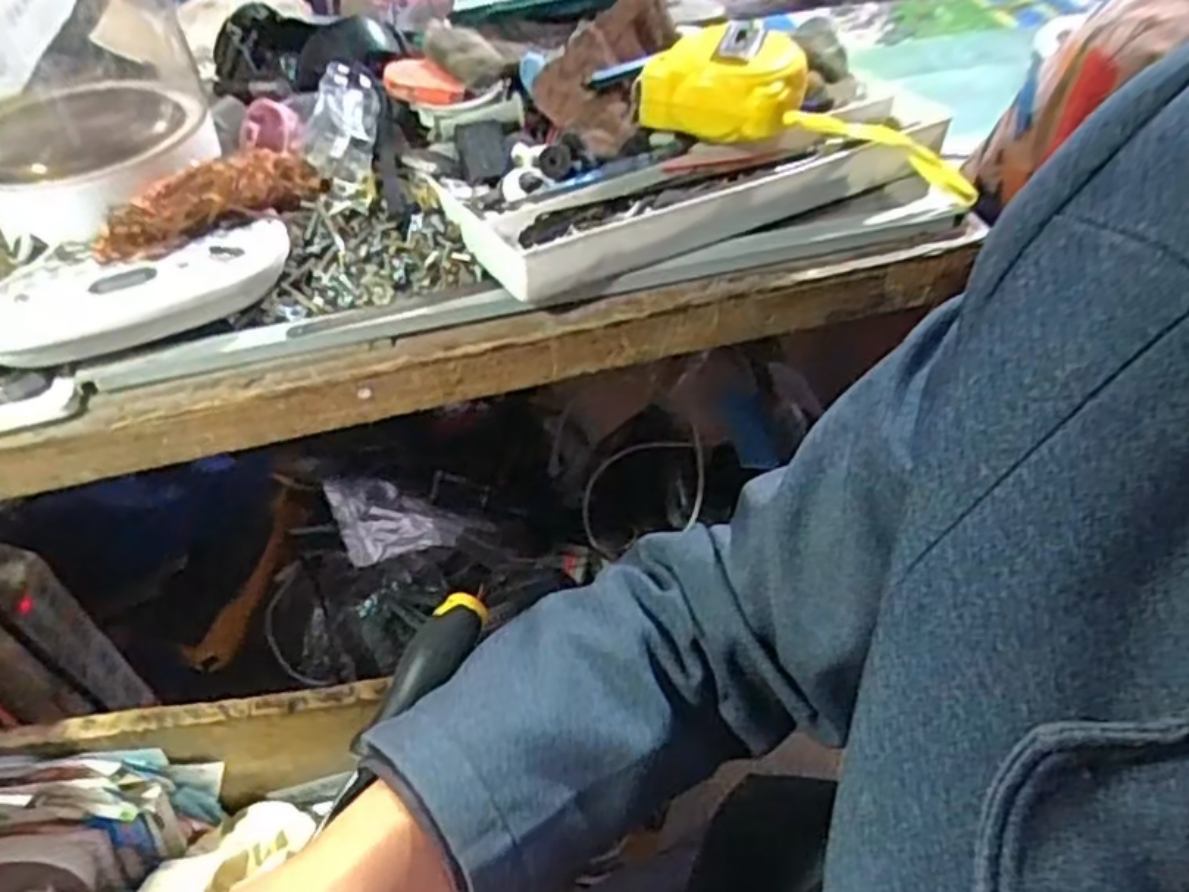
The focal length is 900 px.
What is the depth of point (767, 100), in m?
0.464
